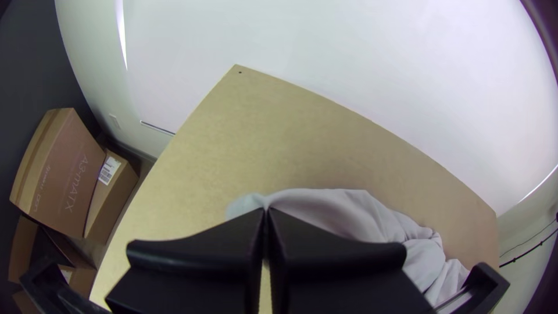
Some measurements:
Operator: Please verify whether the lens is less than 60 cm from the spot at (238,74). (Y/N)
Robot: Y.
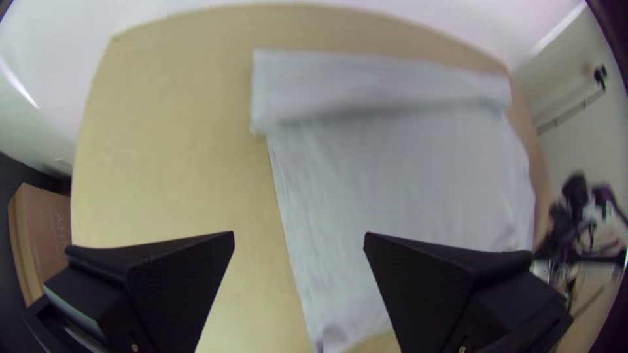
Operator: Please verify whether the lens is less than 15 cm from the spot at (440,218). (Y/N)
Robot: N.
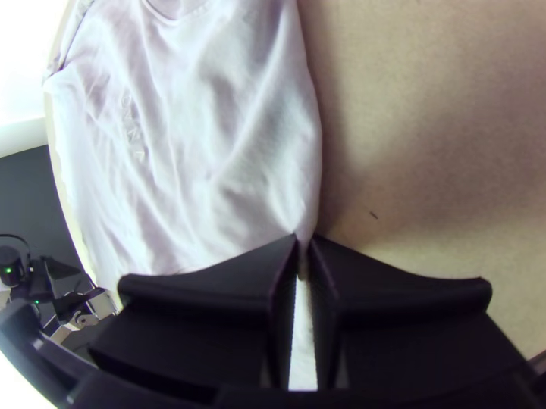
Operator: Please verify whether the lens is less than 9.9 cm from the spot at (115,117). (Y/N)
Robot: N.
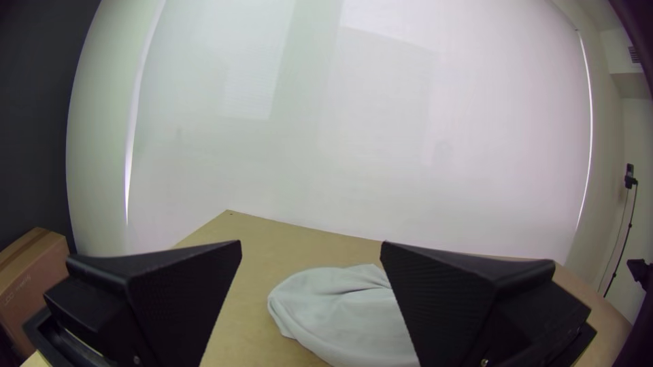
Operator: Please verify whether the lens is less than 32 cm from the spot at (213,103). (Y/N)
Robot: N.
